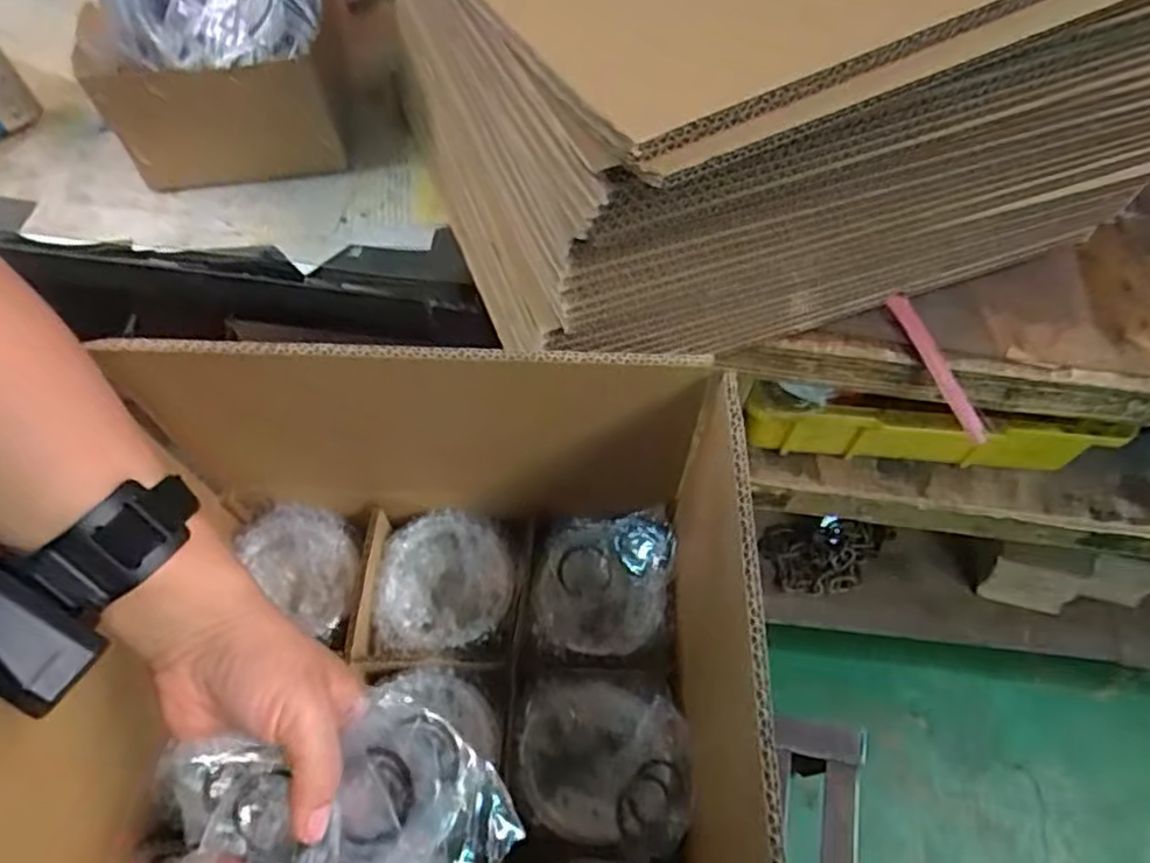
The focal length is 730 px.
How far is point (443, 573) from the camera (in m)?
0.532
